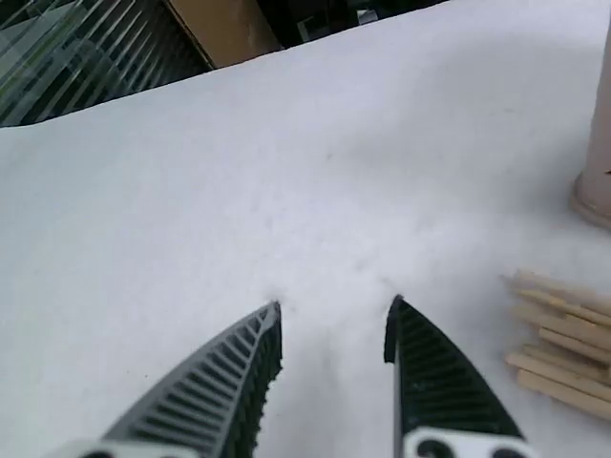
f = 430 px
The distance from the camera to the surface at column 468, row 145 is 24.2 cm.
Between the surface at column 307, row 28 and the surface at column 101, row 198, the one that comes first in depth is the surface at column 101, row 198.
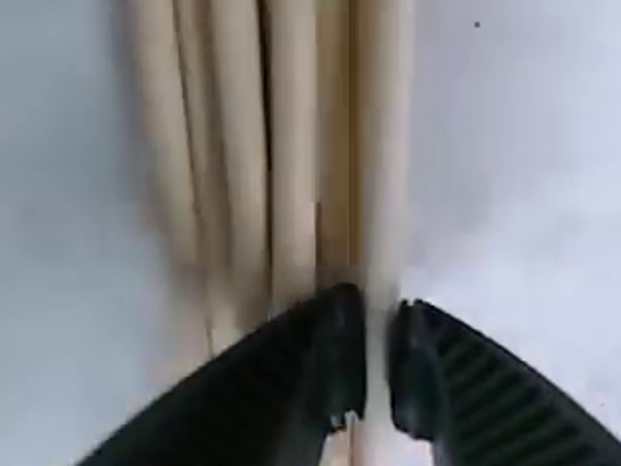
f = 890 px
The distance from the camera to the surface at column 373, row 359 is 13.3 cm.
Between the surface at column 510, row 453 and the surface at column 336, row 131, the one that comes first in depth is the surface at column 510, row 453.
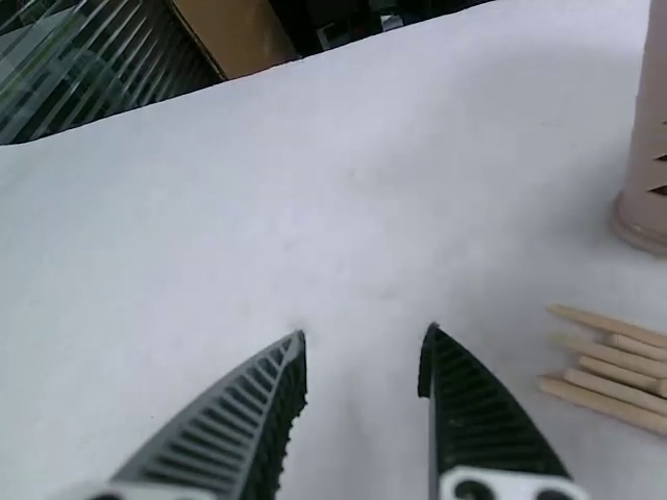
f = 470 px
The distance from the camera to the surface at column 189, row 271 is 28.7 cm.
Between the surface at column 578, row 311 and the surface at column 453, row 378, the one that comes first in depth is the surface at column 453, row 378.
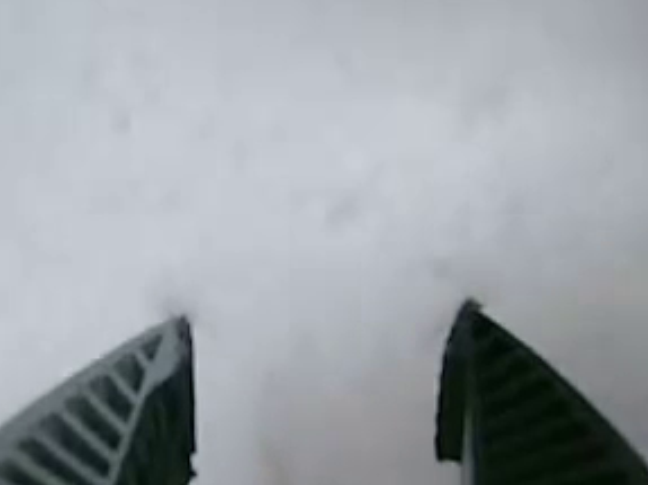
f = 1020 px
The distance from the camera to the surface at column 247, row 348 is 21.6 cm.
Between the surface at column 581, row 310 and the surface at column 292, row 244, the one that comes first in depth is the surface at column 581, row 310.
